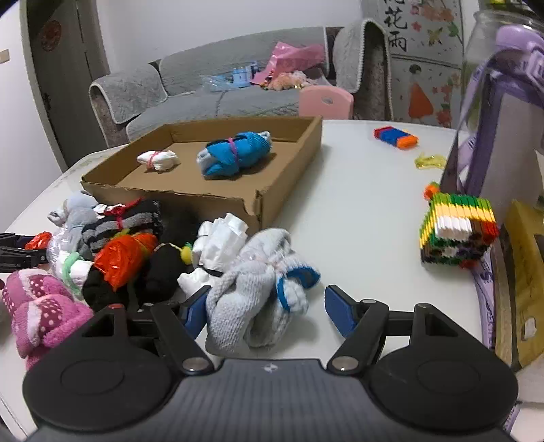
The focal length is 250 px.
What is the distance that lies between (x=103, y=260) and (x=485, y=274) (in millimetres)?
293

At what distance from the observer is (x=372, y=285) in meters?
0.17

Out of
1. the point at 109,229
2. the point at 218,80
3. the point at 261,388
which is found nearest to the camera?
the point at 261,388

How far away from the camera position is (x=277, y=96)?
1037 millimetres

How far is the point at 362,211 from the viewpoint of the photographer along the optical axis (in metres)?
0.24

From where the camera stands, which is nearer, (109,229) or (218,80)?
(109,229)

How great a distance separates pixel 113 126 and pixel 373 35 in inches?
55.80

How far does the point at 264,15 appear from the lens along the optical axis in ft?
3.91

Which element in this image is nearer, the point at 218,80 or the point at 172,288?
the point at 172,288

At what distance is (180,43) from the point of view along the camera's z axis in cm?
136.6

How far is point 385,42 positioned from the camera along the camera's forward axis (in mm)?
726

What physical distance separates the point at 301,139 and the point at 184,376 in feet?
0.87

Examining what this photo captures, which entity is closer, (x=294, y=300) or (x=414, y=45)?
(x=294, y=300)

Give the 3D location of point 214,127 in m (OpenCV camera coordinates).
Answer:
(-0.098, -0.185, 0.413)

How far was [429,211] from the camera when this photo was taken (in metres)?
0.17

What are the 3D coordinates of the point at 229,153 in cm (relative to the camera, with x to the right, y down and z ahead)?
(-4.9, -9.5, 29.3)

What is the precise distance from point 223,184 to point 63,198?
0.40 meters

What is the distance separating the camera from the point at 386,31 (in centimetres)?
82.0

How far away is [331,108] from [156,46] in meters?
1.57

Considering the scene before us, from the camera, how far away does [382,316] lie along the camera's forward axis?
84mm

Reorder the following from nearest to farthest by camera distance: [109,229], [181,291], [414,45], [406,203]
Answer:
1. [181,291]
2. [109,229]
3. [406,203]
4. [414,45]

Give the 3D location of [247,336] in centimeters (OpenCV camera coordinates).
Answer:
(-1.2, 5.4, 12.5)

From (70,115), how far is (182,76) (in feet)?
4.15
